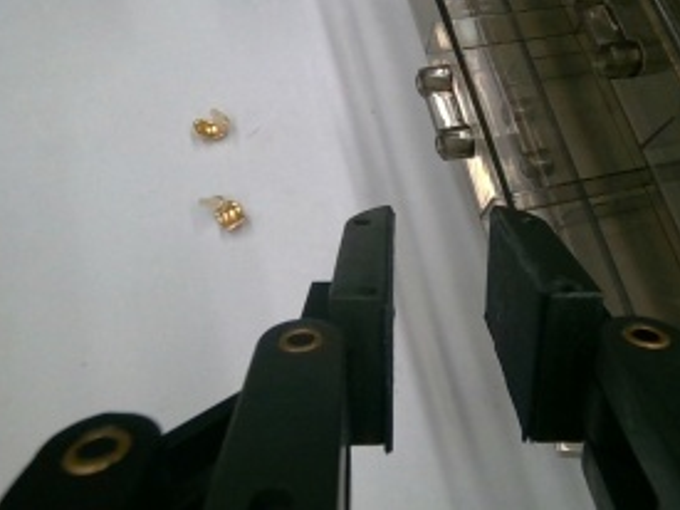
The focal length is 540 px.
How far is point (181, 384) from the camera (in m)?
0.193
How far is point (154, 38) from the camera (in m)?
0.247
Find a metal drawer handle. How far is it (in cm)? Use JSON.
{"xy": [453, 139], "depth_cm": 17.3}
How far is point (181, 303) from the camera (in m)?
0.204
